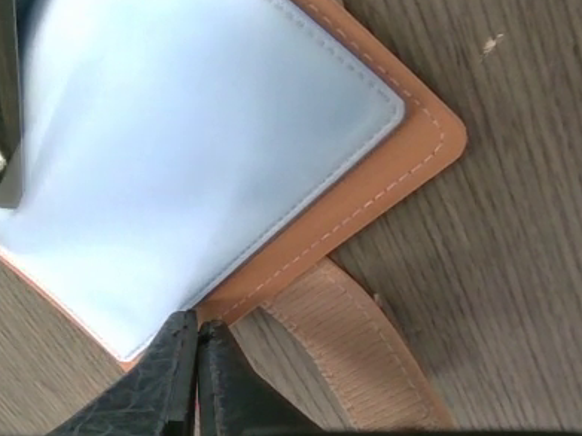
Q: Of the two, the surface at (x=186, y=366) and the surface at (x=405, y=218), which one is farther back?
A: surface at (x=405, y=218)
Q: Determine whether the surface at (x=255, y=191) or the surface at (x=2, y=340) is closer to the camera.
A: surface at (x=255, y=191)
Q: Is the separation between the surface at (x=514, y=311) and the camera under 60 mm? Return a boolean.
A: False
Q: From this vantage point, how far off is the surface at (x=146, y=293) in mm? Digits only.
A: 144
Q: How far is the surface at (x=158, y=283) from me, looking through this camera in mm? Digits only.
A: 141
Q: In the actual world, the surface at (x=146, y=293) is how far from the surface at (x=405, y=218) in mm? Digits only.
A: 59
